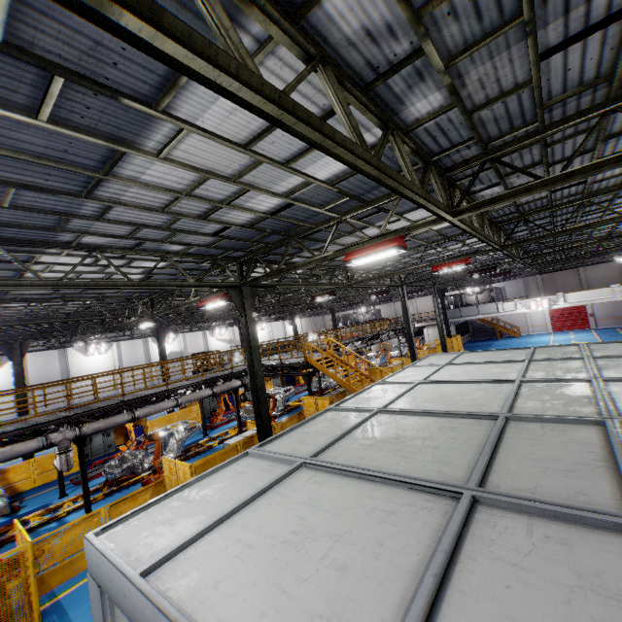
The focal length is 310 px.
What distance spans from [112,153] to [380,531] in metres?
5.84

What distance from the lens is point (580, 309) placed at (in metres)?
40.4

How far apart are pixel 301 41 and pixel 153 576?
16.1ft

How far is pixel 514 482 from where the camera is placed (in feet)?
8.98

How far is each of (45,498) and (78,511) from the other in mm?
3697

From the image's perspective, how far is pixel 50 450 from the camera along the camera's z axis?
2386cm

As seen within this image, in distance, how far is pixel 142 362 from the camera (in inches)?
1465

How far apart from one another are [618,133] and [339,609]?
9.80 m

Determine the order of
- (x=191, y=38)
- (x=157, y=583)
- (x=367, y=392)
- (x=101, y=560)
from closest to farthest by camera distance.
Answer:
(x=191, y=38) → (x=157, y=583) → (x=101, y=560) → (x=367, y=392)

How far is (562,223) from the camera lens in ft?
50.9

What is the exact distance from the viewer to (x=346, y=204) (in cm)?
830

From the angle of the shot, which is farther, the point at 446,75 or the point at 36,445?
the point at 36,445

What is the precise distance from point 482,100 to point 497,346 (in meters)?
39.7

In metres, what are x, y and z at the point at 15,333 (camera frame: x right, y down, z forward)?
(-21.71, 1.68, 22.81)

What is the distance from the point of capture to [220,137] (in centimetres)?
466

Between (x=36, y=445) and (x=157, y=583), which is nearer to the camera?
(x=157, y=583)

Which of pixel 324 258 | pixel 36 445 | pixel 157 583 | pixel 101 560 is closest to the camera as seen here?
pixel 157 583

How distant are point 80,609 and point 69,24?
11.9m

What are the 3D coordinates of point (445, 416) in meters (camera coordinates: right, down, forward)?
(2.00, 1.57, 4.62)

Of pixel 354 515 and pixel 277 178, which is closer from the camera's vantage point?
pixel 354 515

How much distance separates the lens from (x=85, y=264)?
9633mm

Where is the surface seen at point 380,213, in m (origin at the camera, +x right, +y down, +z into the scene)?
(2.07, -2.90, 9.24)

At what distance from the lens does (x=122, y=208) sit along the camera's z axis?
255 inches
